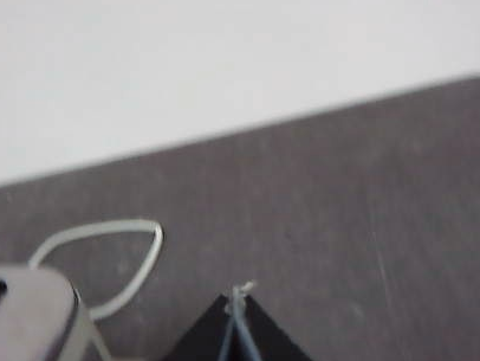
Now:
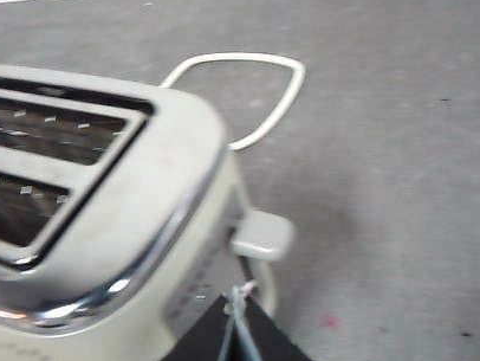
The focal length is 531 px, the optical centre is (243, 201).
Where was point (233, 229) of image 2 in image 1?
out of view
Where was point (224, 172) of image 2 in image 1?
[78, 331]
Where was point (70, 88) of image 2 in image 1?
out of view
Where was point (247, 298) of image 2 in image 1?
on the gripper
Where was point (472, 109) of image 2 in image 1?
[310, 238]
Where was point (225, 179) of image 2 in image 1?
[80, 338]
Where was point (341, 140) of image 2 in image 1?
[205, 286]
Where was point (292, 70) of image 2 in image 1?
[152, 232]
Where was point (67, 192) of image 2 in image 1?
out of view
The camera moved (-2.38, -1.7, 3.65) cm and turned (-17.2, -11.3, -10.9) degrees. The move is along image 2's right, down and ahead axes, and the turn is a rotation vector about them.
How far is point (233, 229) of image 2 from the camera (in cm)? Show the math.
In image 1: out of view, so can't triangulate
Estimated depth ≈ 27.8 cm
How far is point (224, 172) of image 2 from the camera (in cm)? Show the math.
In image 1: (78, 331)
Lens distortion: small
With the camera's turn undone = (78, 331) rotated by (17.2, 11.3, 10.9) degrees = (184, 146)
Parallax in x = 184 − 224 = -40 px
Pixels from centre = 184 − 243 = -59 px
Depth = (focal length × move right − pixels from centre × move ahead) / parallax = (531 × (-2.38) − (-59) × 3.65) / (-40) = (-1263.78 − (-215.35)) / (-40) = -1048.43 / (-40) = 26.2 cm
